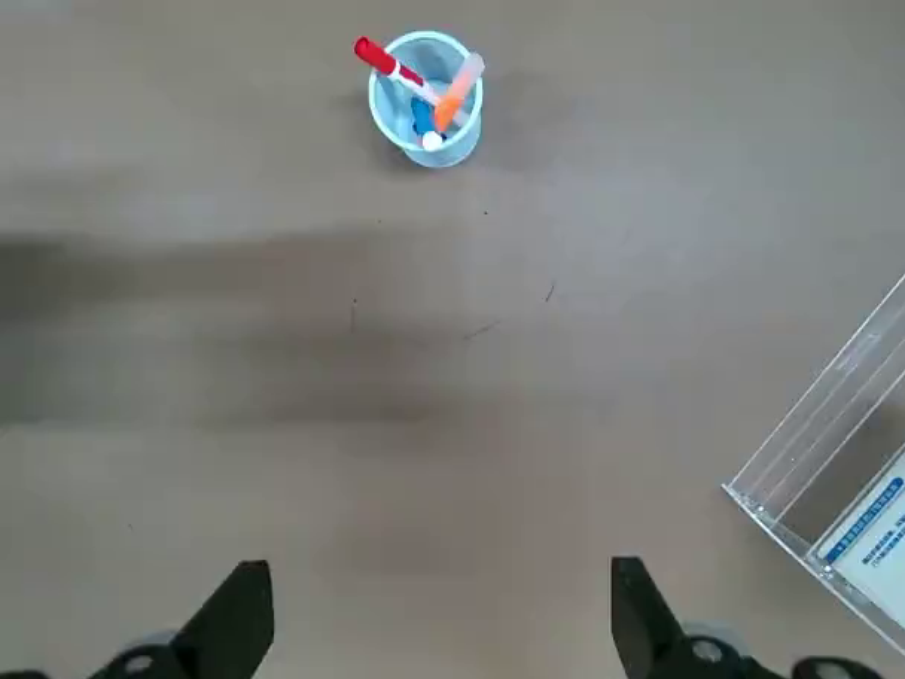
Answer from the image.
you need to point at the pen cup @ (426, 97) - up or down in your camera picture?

Up.

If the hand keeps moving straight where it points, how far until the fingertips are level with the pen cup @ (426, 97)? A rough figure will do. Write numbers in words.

Thirty-four centimetres.

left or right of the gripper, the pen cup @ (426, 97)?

Left.

